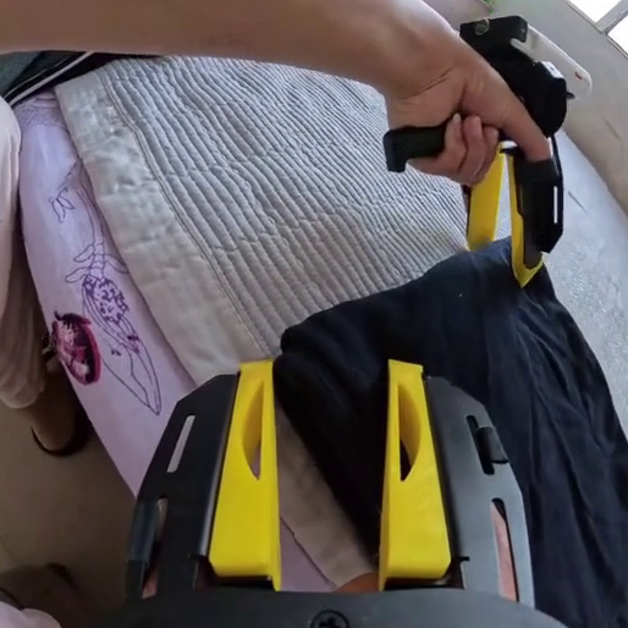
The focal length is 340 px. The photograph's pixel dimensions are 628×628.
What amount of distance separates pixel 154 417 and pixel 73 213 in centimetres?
17.1

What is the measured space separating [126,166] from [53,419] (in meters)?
0.550

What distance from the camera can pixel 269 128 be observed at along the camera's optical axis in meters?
0.335

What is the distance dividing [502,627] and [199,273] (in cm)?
24.1

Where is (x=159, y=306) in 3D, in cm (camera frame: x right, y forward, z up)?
(-10.2, 21.5, 0.7)

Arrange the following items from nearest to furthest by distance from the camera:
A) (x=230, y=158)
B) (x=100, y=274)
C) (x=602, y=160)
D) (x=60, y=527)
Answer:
(x=100, y=274)
(x=230, y=158)
(x=60, y=527)
(x=602, y=160)

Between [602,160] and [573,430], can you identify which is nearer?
[573,430]

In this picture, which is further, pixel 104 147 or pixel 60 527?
pixel 60 527

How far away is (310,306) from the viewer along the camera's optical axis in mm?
254

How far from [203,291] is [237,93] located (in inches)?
10.39

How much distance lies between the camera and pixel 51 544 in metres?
0.496

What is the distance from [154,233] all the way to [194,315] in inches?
2.87

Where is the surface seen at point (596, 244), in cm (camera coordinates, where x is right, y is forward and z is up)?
(81.0, 78.3, 22.9)

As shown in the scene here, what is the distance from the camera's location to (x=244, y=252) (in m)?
0.255

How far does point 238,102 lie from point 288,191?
0.469ft

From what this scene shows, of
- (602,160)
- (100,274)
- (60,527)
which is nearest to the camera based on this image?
(100,274)

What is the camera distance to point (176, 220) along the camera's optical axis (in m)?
0.247

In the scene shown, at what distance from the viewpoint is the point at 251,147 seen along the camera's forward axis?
0.314m

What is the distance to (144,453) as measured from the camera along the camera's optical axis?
0.594 ft

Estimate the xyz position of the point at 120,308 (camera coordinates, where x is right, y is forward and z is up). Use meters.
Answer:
(-0.128, 0.209, 0.007)

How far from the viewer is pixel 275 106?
1.188ft

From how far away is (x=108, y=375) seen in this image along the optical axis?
19.3 centimetres

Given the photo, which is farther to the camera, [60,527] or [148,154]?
[60,527]
